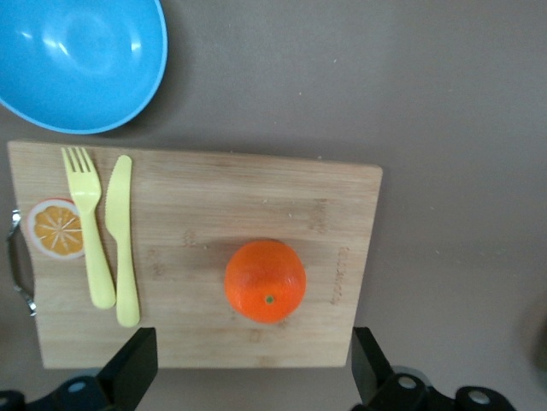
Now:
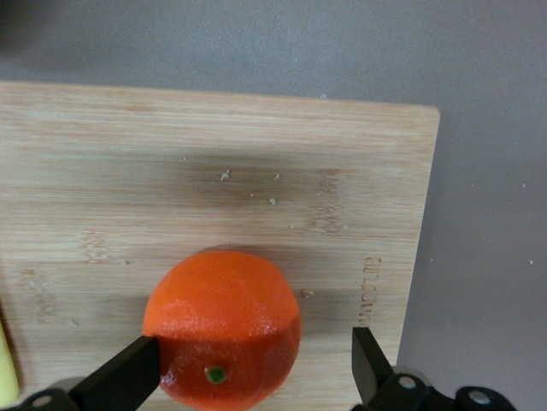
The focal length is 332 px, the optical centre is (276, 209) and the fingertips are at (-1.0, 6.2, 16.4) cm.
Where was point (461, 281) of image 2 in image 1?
[396, 262]
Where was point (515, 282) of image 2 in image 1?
[428, 263]
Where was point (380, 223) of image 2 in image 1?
[348, 228]
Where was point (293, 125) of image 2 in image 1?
[303, 175]
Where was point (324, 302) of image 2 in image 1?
[316, 272]
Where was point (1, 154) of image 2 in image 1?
[146, 187]
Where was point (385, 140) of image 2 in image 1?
[352, 184]
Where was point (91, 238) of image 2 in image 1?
[188, 233]
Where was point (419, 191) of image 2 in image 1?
[370, 211]
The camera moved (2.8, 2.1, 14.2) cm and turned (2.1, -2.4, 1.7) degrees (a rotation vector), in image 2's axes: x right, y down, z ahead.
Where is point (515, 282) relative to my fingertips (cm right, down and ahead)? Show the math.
Match in image 1: (428, 263)
Lens distortion: small
With the camera's turn undone = (428, 263) rotated by (-2.1, 2.4, -1.7) degrees = (448, 272)
Parallax in x = 448 - 515 = -67 px
Pixels from centre = 448 - 276 = 172 px
Depth = (focal length * move right - pixels from centre * move ahead) / parallax = (332 * 2.8 - 172 * 14.2) / (-67) = (929.6 - 2442.4) / (-67) = -1512.8 / (-67) = 22.6 cm
Right of the camera: about 16.5 cm
Down from the camera: about 5.0 cm
Offset = (right, down, depth) - fingertips = (16.5, 5.0, 22.6) - (-1.0, 6.2, 16.4) = (17.5, -1.2, 6.2) cm
Between the fingers? no
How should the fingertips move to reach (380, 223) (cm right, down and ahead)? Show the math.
Match in image 1: (348, 228)
Lens distortion: small, but the point shifts too little to triangulate reliably
Depth by eye: about 18.3 cm
Right of the camera = (x - centre x) * depth / focal length = (380 - 276) * 18.3 / 332 = 5.7 cm
Down from the camera = (y - centre y) * depth / focal length = (223 - 209) * 18.3 / 332 = 0.8 cm
Offset = (right, down, depth) - fingertips = (5.7, 0.8, 18.3) - (-1.0, 6.2, 16.4) = (6.7, -5.4, 1.9) cm
Between the fingers? no
